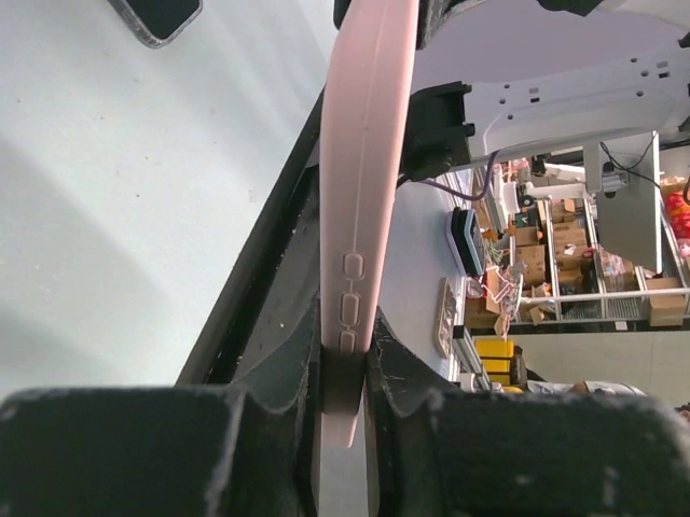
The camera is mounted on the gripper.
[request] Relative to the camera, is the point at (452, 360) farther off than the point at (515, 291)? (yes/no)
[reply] no
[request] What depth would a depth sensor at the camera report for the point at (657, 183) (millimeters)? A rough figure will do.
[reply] 863 mm
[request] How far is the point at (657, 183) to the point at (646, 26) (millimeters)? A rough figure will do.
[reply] 480 mm
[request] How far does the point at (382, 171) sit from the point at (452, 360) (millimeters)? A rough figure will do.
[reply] 811 mm
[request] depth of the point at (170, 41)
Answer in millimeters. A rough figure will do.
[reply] 288 mm
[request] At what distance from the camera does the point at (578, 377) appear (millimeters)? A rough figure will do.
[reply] 4198 mm
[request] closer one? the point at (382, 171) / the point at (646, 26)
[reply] the point at (382, 171)
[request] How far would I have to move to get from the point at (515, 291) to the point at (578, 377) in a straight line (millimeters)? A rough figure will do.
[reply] 1140 mm
